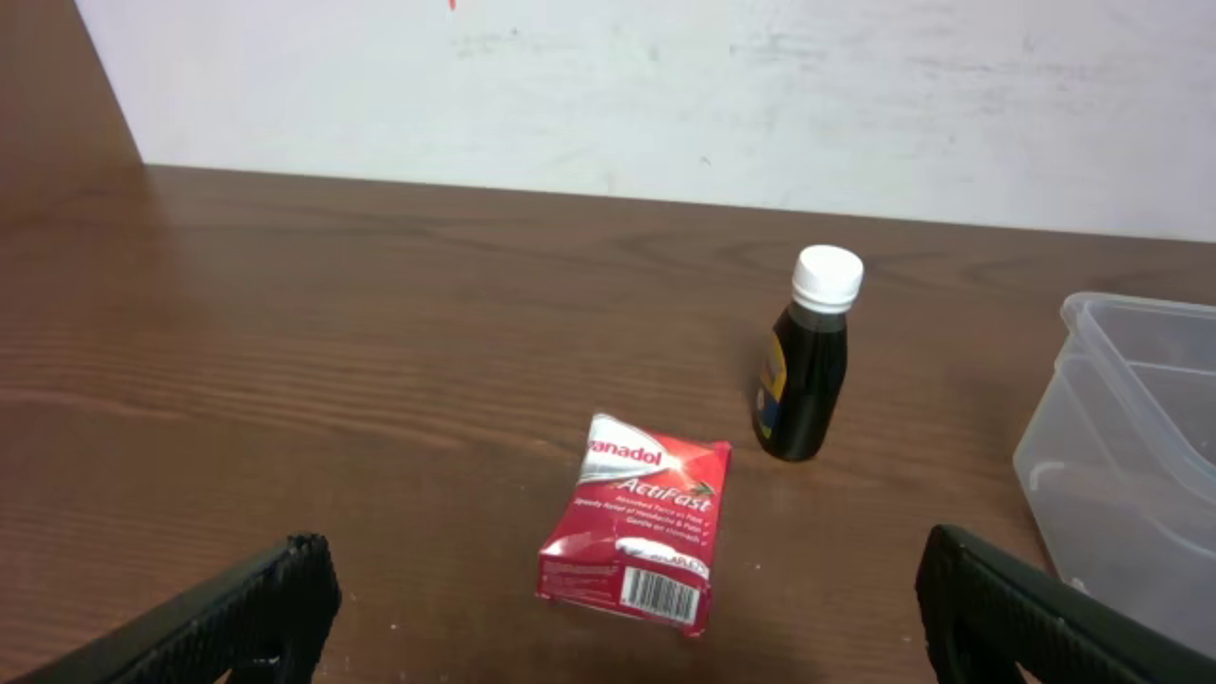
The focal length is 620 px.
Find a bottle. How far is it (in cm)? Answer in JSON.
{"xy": [808, 344], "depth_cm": 28.6}
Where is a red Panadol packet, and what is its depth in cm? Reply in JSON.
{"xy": [627, 553], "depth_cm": 24.1}
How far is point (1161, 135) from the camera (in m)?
0.510
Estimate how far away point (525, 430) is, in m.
0.343
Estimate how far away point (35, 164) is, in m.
0.531
